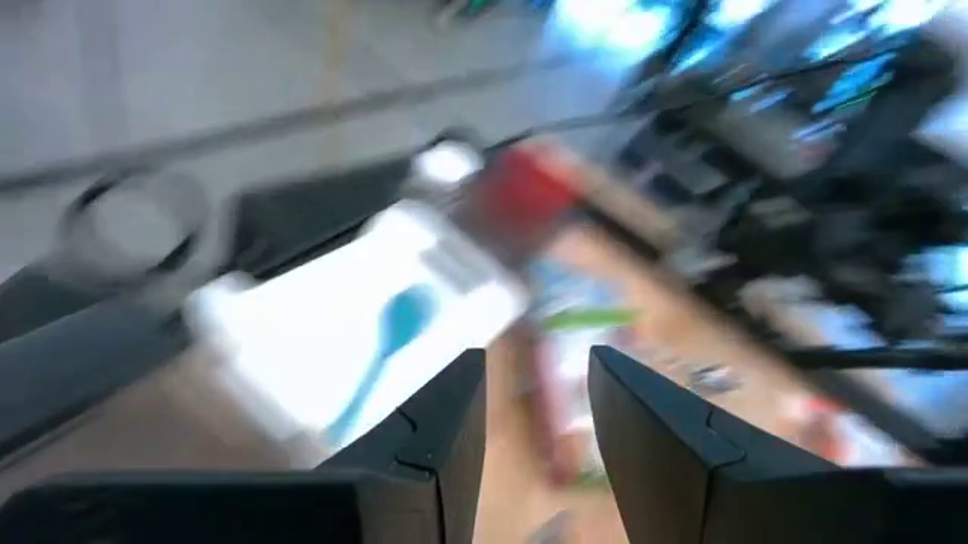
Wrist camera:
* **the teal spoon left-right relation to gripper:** Left.
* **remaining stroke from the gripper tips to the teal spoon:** 11.5 in.
